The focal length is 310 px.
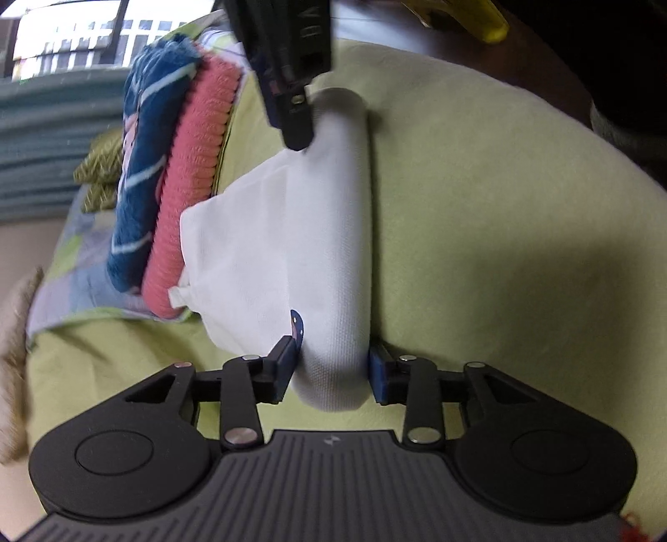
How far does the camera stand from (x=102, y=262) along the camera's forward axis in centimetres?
57.3

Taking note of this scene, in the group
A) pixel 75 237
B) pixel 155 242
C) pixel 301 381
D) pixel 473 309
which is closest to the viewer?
pixel 473 309

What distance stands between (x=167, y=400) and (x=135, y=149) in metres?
0.457

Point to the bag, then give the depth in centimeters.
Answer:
(334, 259), 13.9 centimeters

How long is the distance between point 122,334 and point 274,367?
1.871 feet

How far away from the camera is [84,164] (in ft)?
2.026

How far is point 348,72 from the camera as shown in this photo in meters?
0.184

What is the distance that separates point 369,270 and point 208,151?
374mm

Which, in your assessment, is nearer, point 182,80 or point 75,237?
point 182,80

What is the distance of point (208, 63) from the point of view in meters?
0.331

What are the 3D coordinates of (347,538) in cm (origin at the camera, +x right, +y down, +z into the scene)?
(0.2, 4.1, 3.5)

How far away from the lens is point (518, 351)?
0.096 metres

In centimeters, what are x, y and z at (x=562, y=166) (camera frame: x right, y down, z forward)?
(8.2, -3.8, 8.5)

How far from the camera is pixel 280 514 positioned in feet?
0.130

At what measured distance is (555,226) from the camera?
0.087 meters

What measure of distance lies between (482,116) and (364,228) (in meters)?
0.076

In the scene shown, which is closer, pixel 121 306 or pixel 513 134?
pixel 513 134

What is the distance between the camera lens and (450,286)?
0.122 m
